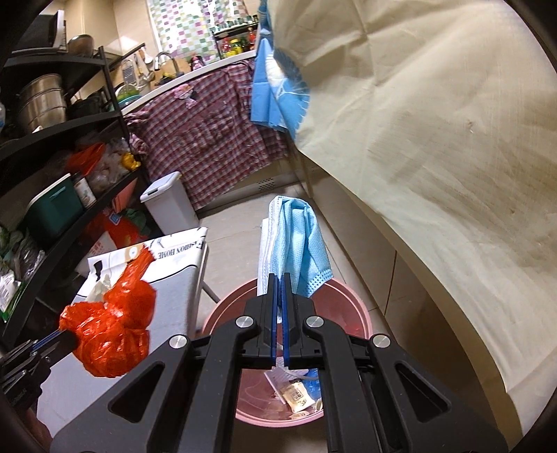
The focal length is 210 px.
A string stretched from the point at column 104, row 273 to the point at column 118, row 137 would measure 35.2 inches.
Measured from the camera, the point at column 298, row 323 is 3.2 inches away.
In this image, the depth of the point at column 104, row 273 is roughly 17.1 inches.
